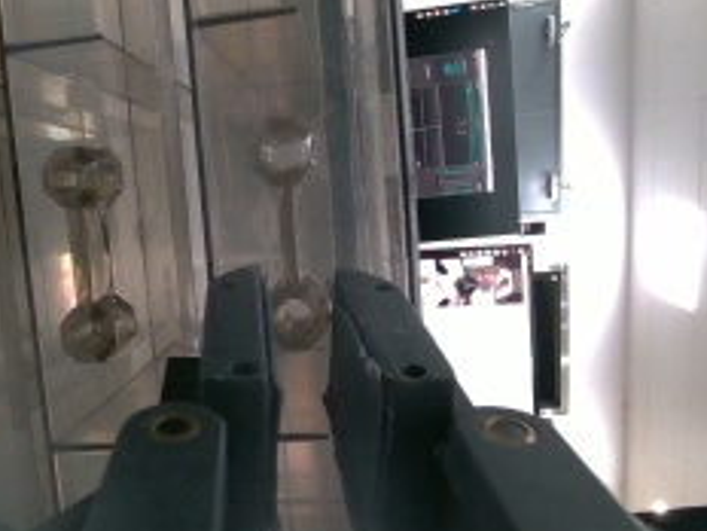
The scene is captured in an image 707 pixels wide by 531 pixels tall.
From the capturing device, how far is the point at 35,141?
0.09 metres

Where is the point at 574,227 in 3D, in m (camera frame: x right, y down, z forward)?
(1.128, -0.195, 3.708)

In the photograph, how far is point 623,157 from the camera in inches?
144.30

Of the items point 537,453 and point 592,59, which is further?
point 592,59

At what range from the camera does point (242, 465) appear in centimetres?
7.6

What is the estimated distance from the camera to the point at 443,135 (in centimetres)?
188.3

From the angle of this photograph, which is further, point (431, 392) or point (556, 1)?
point (556, 1)

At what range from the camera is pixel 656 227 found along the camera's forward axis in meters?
3.67

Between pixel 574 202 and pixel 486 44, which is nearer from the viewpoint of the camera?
pixel 486 44

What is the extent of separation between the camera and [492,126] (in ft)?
6.22

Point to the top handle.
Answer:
(291, 236)

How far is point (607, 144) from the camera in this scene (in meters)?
3.63

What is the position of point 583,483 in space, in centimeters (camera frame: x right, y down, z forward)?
(2.1, 2.1, 6.7)

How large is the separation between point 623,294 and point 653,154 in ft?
2.46

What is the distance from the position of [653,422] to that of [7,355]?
13.580 feet

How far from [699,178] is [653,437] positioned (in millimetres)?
1393

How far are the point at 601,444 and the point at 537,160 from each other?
1706 millimetres

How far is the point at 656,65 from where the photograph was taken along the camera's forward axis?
356.2 centimetres
